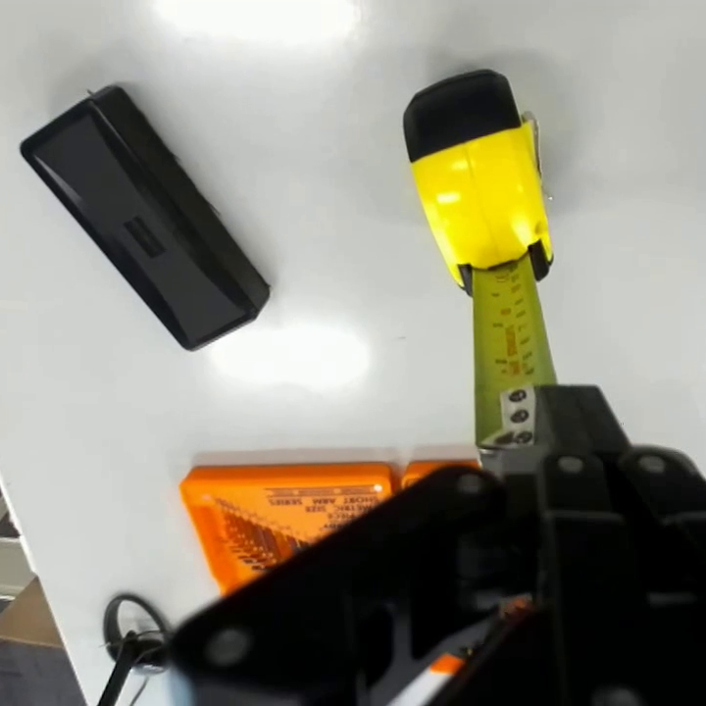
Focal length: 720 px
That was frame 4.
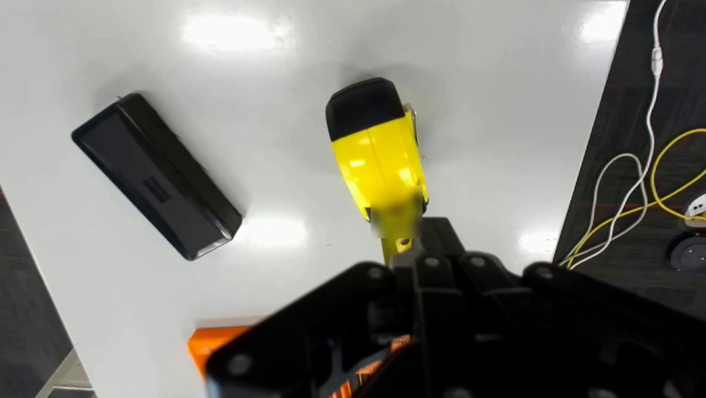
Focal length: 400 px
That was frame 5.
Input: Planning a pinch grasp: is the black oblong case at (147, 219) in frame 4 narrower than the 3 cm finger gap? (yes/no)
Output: No.
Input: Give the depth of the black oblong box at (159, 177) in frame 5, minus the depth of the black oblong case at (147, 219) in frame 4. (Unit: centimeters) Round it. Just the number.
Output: -5
